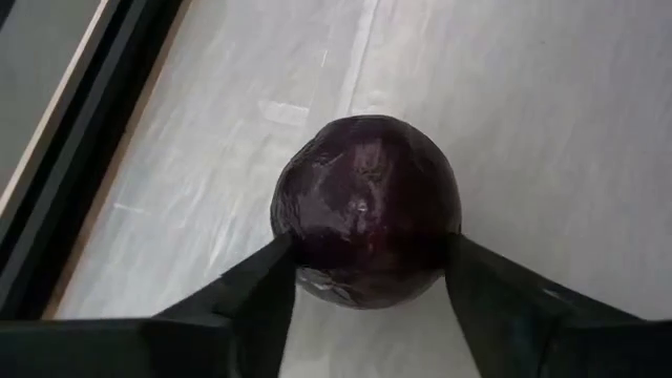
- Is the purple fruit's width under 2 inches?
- no
